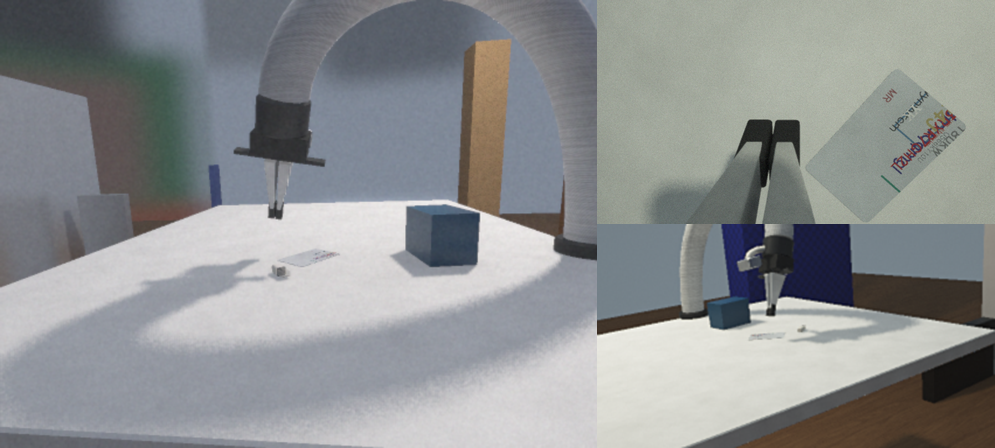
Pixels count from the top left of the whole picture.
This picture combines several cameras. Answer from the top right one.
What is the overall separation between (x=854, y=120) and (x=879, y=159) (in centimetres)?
2.9

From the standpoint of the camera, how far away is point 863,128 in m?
0.164

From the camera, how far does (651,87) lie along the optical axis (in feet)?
0.621

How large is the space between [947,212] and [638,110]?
22.1cm

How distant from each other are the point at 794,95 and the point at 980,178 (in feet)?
0.402

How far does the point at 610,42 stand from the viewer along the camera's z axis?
192 mm

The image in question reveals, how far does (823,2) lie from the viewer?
162 mm

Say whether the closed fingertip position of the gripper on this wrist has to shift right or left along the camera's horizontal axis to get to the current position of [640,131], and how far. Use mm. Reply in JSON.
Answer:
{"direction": "left", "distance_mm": 107}

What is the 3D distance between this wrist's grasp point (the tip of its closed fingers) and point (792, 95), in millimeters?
62

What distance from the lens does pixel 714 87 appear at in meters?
0.180

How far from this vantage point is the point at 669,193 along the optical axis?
19.5 centimetres

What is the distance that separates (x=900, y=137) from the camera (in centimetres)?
16.0

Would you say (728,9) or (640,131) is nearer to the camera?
(728,9)

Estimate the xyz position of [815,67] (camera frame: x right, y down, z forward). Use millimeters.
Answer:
(12, -28, 166)

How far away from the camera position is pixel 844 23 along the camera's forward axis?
161mm

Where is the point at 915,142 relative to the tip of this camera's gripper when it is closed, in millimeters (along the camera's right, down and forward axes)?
(82, 10, 47)

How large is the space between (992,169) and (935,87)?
58mm

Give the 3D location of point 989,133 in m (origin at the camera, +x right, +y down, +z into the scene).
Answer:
(0.112, 0.012, 0.151)

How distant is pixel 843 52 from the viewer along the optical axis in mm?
162

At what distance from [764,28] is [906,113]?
0.342 ft

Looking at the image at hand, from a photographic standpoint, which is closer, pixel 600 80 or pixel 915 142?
pixel 915 142

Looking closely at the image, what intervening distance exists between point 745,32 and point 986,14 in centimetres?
14.3

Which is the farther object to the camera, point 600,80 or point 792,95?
point 600,80

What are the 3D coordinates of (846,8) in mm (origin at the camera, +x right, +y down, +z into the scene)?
(31, -63, 160)
